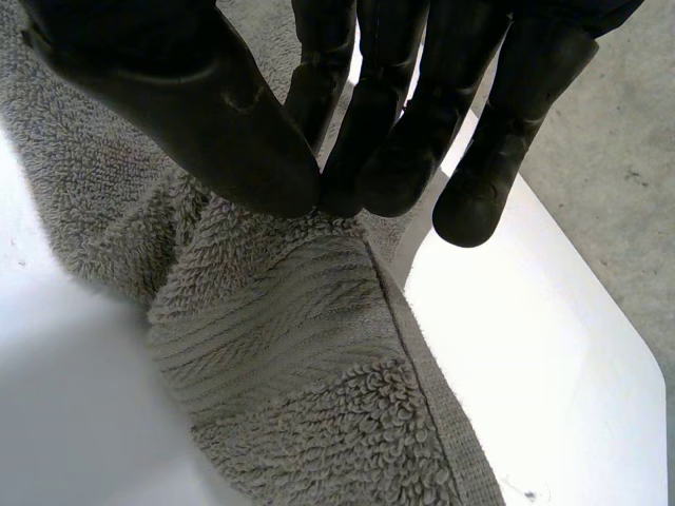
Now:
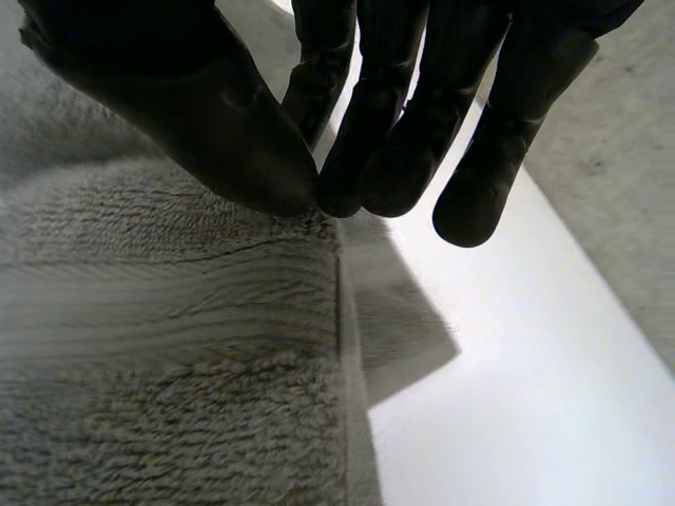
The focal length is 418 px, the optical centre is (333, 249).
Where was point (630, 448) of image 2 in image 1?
[558, 316]
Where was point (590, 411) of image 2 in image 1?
[525, 287]
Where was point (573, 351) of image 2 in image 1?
[506, 239]
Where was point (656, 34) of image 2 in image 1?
out of view
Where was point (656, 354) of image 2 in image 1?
[573, 246]
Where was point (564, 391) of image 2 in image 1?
[502, 270]
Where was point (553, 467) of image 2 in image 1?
[498, 330]
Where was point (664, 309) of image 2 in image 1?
[579, 203]
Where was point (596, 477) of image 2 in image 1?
[534, 338]
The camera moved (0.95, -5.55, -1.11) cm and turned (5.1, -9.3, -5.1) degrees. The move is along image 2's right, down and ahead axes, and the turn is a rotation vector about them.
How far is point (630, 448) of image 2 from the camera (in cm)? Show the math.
In image 1: (558, 316)
Lens distortion: small
Corrected for the turn = (558, 316) rotated by (-5.1, 9.3, 5.1) degrees = (651, 391)
Parallax in y = 391 - 448 = -57 px
Pixels from centre = 391 - 249 = 142 px
Depth = (focal length * move down - pixels from centre * move ahead) / parallax = (418 * (-5.55) - 142 * (-1.11)) / (-57) = (-2319.9 - (-157.62)) / (-57) = -2162.28 / (-57) = 37.9 cm
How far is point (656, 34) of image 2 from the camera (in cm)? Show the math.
In image 1: out of view, so can't triangulate
Depth ≈ 48.9 cm
